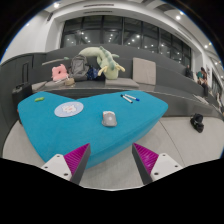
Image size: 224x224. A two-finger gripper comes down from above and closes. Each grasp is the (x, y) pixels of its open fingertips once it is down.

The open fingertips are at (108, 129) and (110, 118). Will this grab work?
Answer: No

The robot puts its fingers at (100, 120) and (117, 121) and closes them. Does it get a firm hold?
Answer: Yes

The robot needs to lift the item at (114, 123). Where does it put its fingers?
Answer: [[100, 120], [116, 119]]

